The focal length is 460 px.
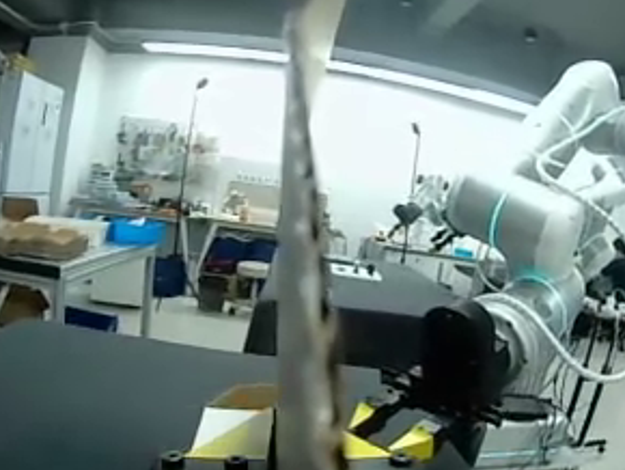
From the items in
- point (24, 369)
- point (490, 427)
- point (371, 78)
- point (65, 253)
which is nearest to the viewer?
point (24, 369)

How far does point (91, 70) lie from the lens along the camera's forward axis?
13.734 feet

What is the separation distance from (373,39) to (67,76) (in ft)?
10.335

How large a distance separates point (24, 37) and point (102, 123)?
1.388 metres

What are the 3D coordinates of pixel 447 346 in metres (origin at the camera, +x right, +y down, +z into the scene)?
(0.126, 0.102, 0.400)

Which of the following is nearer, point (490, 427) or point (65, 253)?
point (65, 253)

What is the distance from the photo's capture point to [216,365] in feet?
2.177

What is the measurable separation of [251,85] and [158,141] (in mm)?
1181

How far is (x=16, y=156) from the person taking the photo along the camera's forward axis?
10.606ft

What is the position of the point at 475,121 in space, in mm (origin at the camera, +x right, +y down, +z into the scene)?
(1928, -1342, 5008)

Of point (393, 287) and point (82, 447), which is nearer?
point (82, 447)

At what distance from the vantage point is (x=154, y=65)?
15.210ft

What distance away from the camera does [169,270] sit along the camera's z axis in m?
3.965

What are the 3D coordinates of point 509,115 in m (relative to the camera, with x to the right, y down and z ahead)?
(2.423, -1.475, 5.058)

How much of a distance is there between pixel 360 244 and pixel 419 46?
2209mm

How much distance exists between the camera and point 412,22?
4.338m

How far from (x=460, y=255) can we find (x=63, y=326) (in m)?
3.760

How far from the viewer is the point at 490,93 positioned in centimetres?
466.5

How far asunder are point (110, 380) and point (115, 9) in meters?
4.749

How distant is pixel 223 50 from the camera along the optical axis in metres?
4.571

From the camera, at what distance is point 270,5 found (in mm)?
4229

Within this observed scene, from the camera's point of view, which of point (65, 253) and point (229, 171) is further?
point (229, 171)

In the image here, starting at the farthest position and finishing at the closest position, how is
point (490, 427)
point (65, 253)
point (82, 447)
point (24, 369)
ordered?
point (490, 427), point (65, 253), point (24, 369), point (82, 447)
